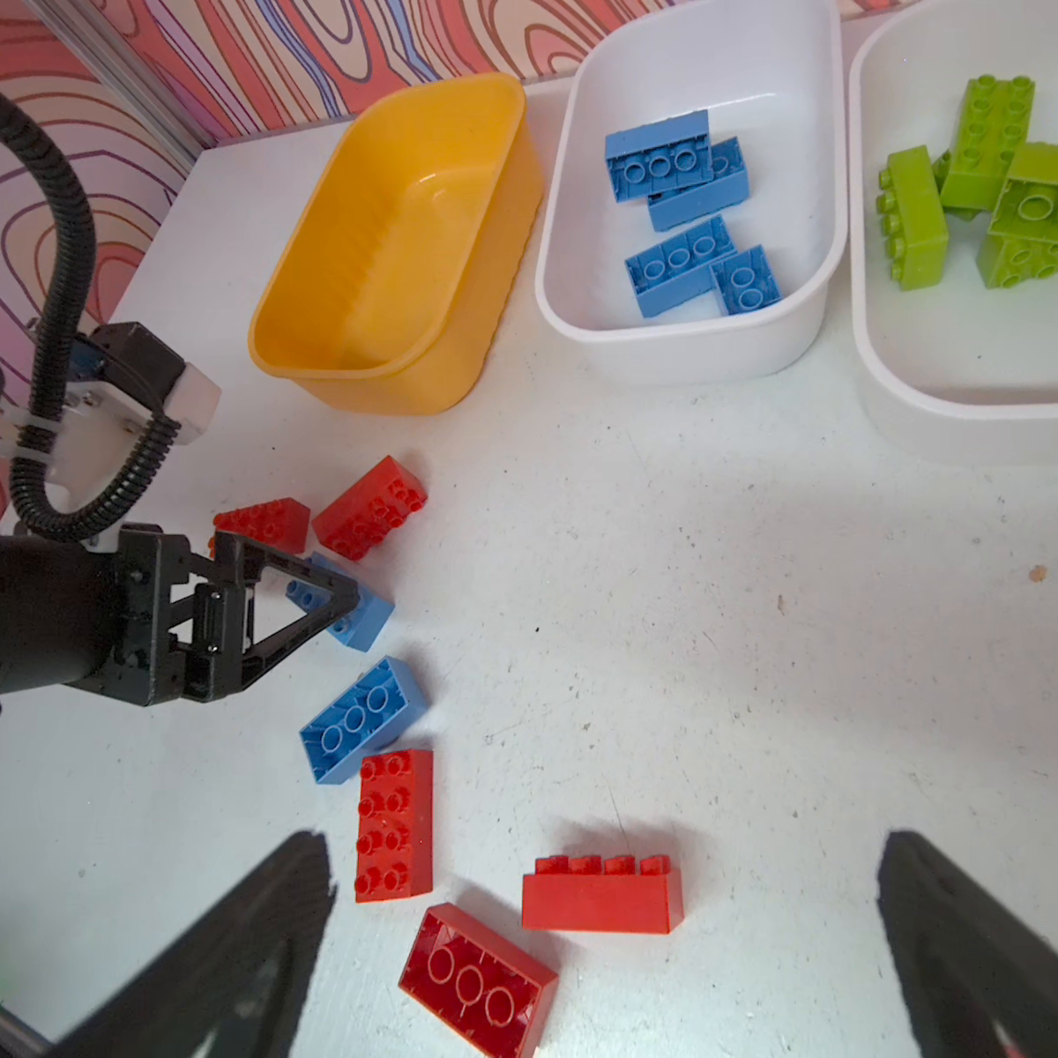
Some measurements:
Between saying the white tub at (745, 60) is on the photo's right and saying it is on the photo's left, which is the mistake, the first or the second?
=> the second
If air were blown at the white tub at (745, 60) from the photo's middle outward, which way would the white tub at (745, 60) be pushed, right or left?
=> right
